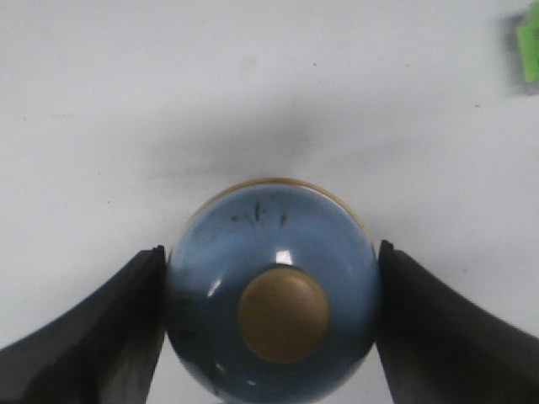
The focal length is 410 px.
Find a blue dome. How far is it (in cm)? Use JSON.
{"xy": [210, 252], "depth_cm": 9.6}
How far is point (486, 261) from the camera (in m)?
0.196
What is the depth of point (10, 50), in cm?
17.6
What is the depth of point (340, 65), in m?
0.189
